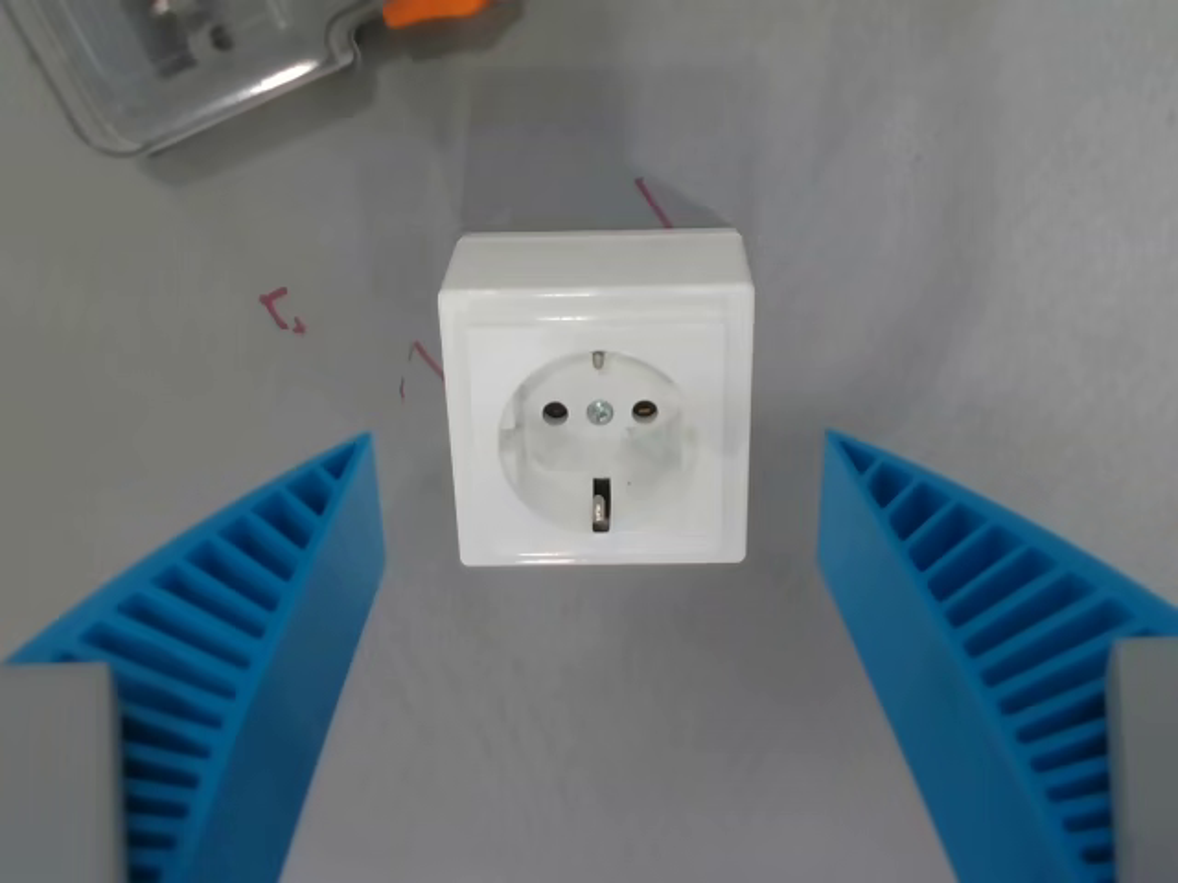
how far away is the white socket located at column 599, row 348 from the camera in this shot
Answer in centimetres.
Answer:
21.2 centimetres
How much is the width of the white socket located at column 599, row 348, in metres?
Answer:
0.059 metres
